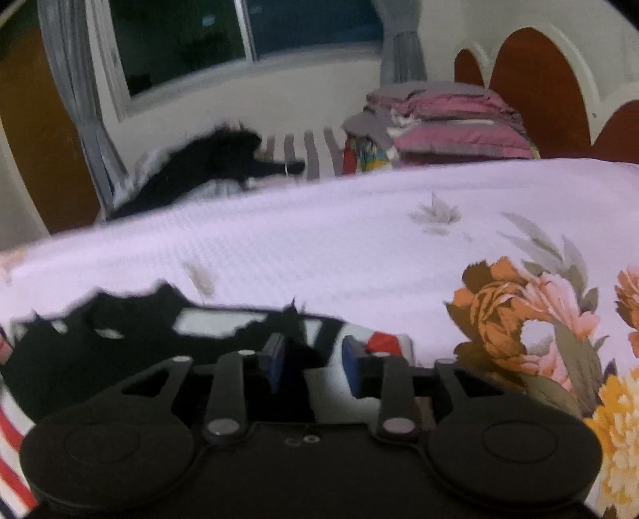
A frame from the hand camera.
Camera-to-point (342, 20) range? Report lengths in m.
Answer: Around 1.201 metres
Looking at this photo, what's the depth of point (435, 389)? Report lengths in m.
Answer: Around 0.081 metres
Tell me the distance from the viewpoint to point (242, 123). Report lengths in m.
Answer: Around 1.509 metres
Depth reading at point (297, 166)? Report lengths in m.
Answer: Around 1.093 metres
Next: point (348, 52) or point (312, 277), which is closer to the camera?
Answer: Point (312, 277)
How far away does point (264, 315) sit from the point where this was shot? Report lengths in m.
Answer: Around 0.203 metres
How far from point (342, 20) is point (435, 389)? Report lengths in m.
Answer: Around 1.810 metres
